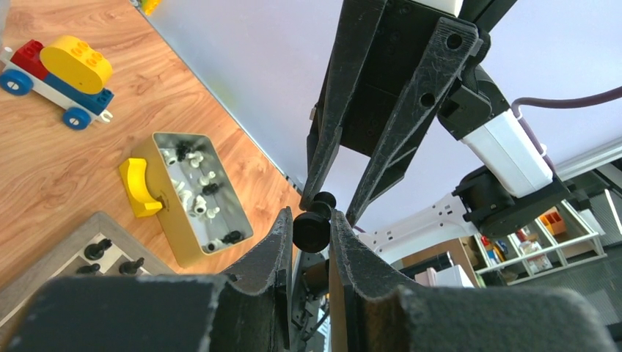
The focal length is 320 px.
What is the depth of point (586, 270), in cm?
371.3
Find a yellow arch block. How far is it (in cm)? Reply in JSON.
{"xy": [145, 205], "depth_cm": 40.3}
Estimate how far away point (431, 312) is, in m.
0.03
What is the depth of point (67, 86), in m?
0.37
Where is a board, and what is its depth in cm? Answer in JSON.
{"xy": [59, 264], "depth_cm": 29.6}
